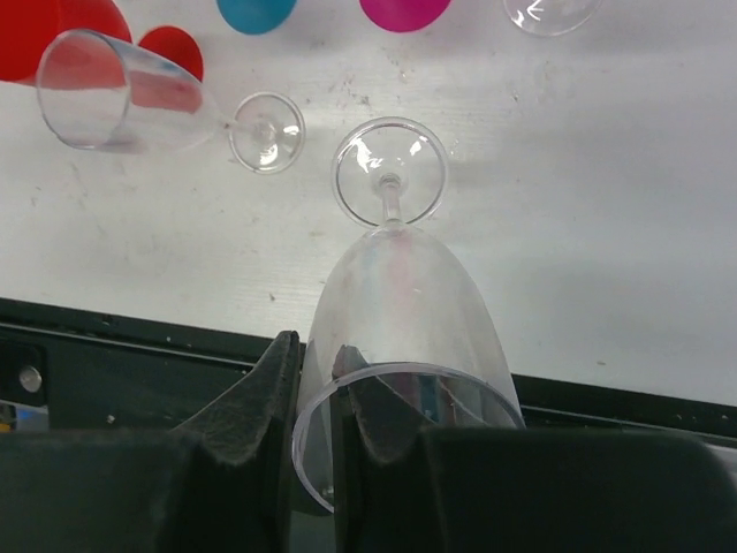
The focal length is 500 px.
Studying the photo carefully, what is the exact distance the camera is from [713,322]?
374 millimetres

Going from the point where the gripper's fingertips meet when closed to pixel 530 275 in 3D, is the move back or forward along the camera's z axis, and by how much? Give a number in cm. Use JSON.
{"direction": "forward", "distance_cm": 24.7}

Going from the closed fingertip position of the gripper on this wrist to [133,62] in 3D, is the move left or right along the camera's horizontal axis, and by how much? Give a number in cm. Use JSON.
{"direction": "left", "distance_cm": 9.2}

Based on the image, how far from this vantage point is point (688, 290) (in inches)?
14.72

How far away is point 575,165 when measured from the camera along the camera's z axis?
375 millimetres

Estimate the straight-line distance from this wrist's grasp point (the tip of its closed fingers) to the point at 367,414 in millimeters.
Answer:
67

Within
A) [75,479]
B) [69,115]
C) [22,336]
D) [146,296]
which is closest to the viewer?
[75,479]

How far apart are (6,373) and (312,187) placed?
41.8 centimetres

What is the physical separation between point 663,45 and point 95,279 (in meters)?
0.519

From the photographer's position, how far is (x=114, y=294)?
482 millimetres

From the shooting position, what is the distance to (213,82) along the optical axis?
423 mm

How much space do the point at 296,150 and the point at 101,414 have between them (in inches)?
13.69

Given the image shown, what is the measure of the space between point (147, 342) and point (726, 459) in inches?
19.70

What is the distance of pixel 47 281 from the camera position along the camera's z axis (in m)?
0.498

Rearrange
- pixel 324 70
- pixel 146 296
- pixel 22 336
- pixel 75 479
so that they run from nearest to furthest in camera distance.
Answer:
1. pixel 75 479
2. pixel 324 70
3. pixel 146 296
4. pixel 22 336

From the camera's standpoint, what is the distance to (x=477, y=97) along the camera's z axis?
0.381 m

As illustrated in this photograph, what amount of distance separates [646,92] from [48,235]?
0.544 metres

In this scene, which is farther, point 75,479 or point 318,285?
point 318,285

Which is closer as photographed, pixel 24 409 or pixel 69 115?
pixel 69 115

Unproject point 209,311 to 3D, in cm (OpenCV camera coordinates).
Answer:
(-15.1, 3.3, 46.2)

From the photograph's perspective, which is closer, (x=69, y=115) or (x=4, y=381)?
(x=69, y=115)

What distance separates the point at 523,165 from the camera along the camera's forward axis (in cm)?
38.3

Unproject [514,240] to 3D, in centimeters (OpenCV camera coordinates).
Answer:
(11.0, -2.8, 39.3)

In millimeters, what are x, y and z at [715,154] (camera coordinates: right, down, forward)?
(234, -82, 356)

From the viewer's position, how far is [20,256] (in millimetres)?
501

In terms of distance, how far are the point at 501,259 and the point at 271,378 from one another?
323mm

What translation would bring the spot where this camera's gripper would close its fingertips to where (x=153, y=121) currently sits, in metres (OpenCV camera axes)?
(-0.092, -0.096, 0.094)
